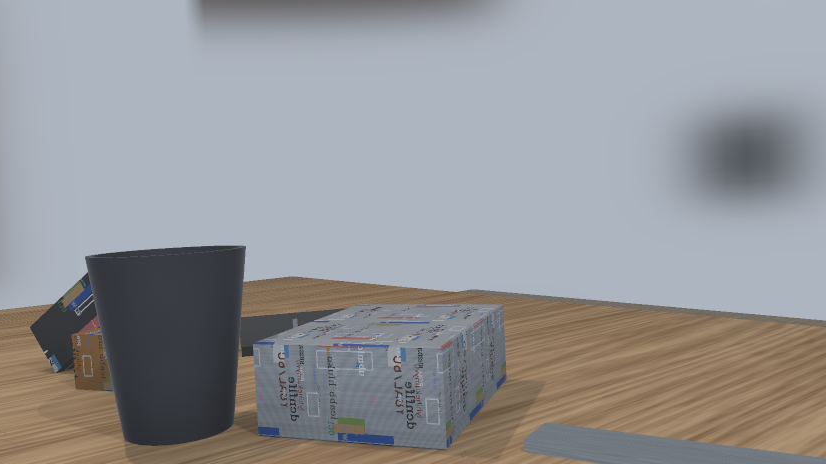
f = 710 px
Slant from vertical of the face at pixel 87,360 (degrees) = 0
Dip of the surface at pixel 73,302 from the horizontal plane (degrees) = 90
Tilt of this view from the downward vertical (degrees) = 88
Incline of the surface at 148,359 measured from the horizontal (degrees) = 83
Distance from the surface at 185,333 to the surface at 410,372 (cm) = 11.4
